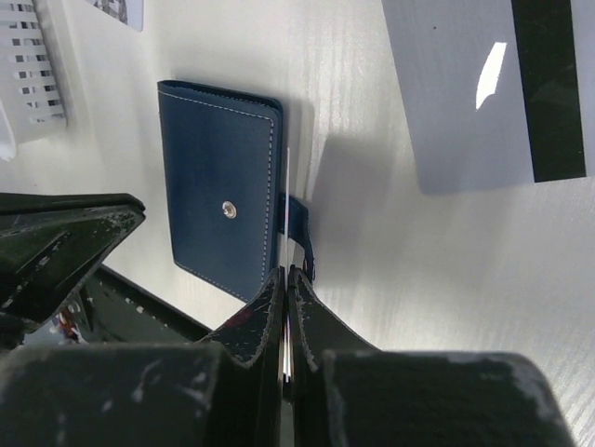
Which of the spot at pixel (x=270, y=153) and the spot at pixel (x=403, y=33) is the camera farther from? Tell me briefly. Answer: The spot at pixel (x=270, y=153) is the farther one.
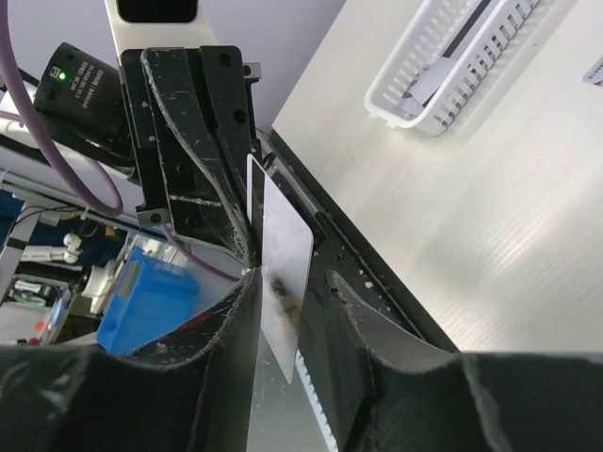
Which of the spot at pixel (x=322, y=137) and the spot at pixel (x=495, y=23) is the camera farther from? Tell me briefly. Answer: The spot at pixel (x=322, y=137) is the farther one.
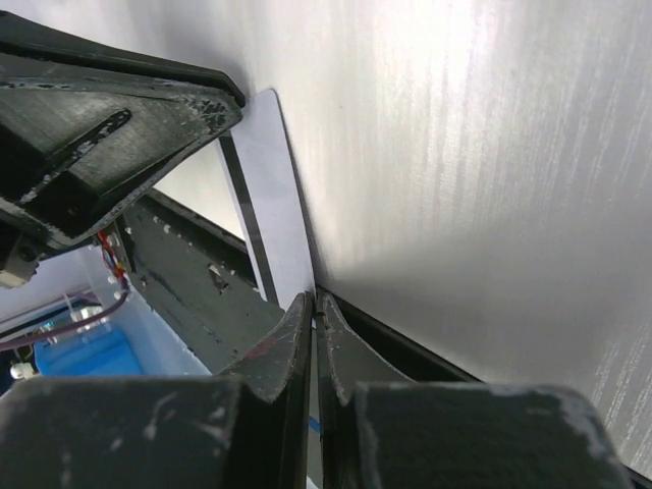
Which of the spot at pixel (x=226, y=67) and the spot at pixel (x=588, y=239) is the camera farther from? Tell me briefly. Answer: The spot at pixel (x=226, y=67) is the farther one.
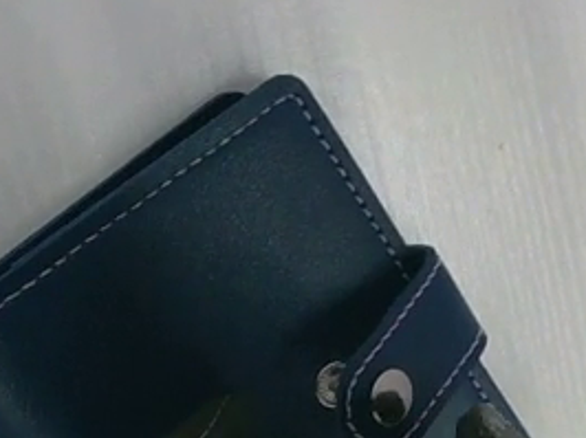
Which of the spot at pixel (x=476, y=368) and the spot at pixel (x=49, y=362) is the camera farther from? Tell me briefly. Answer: The spot at pixel (x=476, y=368) is the farther one.
